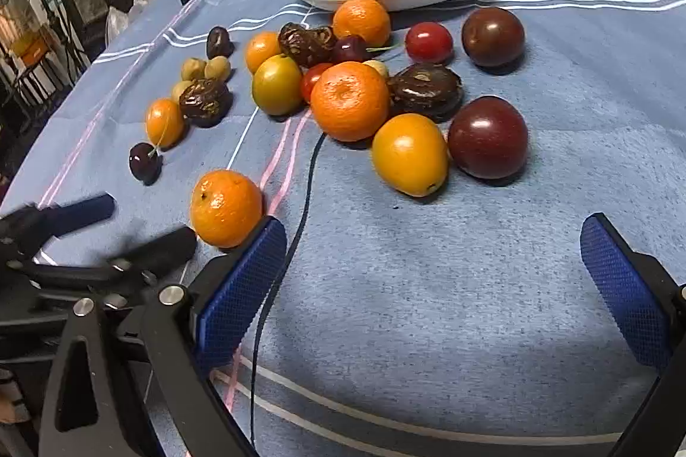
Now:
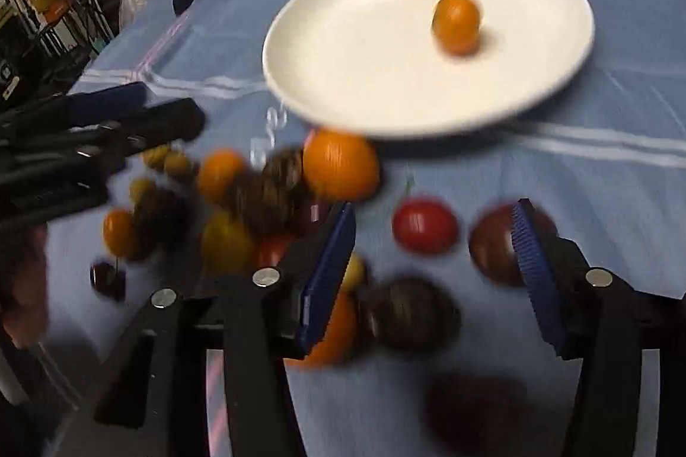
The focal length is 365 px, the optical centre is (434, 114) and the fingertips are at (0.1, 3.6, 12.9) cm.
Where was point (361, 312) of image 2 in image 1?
[392, 90]
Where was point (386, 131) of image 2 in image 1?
out of view
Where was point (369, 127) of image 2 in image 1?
out of view
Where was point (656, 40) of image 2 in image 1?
out of view
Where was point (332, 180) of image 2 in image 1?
[358, 26]
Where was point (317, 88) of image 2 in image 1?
out of view
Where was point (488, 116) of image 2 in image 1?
out of view
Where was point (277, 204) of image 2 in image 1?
[319, 45]
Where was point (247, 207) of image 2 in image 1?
[298, 41]
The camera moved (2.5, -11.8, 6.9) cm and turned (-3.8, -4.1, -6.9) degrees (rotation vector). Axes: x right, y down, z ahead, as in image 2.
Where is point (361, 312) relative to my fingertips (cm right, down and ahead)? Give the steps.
In image 1: (392, 90)
Lens distortion: too large to triangulate
Depth by eye ≈ 14.0 cm
Right of the camera ≈ -3.2 cm
Down from the camera ≈ 8.6 cm
Offset = (right, down, depth) − fingertips = (-3.2, 8.6, 14.0) − (0.1, 3.6, 12.9) = (-3.3, 5.0, 1.1) cm
Would the fingertips close on that exact spot? no
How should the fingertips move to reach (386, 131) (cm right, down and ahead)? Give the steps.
In image 1: out of view, so can't triangulate
Depth by eye ≈ 18.6 cm
Right of the camera = (x − centre x) × depth / focal length = (386 − 434) × 18.6 / 365 = -2.4 cm
Down from the camera = (y − centre y) × depth / focal length = (131 − 114) × 18.6 / 365 = 0.9 cm
Offset = (right, down, depth) − fingertips = (-2.4, 0.9, 18.6) − (0.1, 3.6, 12.9) = (-2.5, -2.7, 5.7) cm
Would the fingertips close on that exact spot? no
